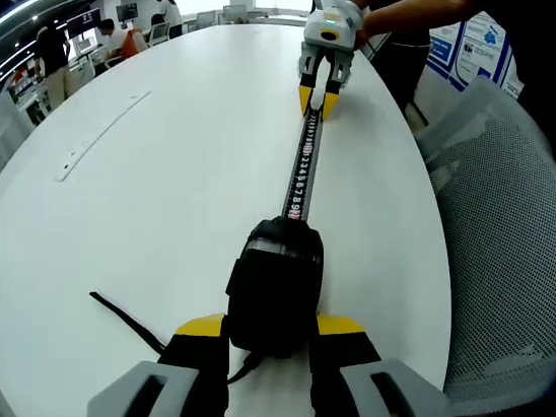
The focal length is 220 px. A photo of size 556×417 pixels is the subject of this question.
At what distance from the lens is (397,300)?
16.9 cm

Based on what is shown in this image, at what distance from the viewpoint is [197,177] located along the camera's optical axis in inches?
9.43

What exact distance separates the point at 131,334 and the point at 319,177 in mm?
261

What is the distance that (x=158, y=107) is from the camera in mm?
343

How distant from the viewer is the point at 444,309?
160 mm

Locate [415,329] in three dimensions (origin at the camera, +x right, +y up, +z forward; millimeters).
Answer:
(132, -116, 152)

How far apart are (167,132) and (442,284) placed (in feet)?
1.397

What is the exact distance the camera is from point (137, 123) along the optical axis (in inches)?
12.25

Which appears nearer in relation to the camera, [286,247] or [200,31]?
[286,247]

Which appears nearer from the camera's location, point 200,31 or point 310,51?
point 310,51

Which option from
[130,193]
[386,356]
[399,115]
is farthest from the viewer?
[399,115]

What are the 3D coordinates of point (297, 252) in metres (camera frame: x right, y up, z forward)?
(0.009, -0.020, 0.099)

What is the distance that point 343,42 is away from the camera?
0.770ft

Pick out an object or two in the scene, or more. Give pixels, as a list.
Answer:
- mesh chair [515,257]

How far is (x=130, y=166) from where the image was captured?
247 mm

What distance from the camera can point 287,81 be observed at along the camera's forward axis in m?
0.415

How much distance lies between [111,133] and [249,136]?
27.7 centimetres

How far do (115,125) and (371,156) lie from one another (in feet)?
1.531
